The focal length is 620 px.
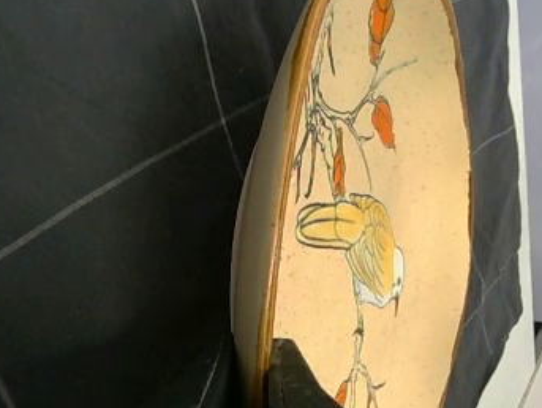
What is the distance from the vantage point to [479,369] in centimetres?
36.7

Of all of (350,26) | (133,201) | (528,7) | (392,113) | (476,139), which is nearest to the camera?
(133,201)

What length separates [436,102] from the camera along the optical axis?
0.24m

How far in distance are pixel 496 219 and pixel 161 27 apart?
0.955 feet

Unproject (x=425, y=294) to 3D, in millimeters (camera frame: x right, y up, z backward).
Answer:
(65, -38, -256)

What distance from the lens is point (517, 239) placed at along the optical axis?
0.43 meters

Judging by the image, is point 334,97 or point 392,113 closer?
point 334,97

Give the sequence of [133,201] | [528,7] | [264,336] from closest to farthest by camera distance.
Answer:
1. [264,336]
2. [133,201]
3. [528,7]

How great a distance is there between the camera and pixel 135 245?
0.496 ft

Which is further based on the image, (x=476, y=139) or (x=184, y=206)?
(x=476, y=139)

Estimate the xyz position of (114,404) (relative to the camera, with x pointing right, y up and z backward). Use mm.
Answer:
(-38, -48, -145)

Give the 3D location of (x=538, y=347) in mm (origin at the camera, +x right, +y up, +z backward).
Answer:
(250, -133, -561)

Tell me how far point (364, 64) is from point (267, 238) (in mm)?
93

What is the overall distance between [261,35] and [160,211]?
2.65 inches

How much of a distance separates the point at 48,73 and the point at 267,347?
0.07 m

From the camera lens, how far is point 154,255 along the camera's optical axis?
0.514 feet

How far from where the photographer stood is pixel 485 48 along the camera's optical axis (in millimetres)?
366

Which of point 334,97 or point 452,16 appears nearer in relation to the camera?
point 334,97

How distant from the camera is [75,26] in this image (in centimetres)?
13.8

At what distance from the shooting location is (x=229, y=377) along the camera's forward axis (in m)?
0.13

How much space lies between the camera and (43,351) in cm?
13.0

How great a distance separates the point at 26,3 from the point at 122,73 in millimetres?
26

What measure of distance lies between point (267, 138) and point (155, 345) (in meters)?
0.06
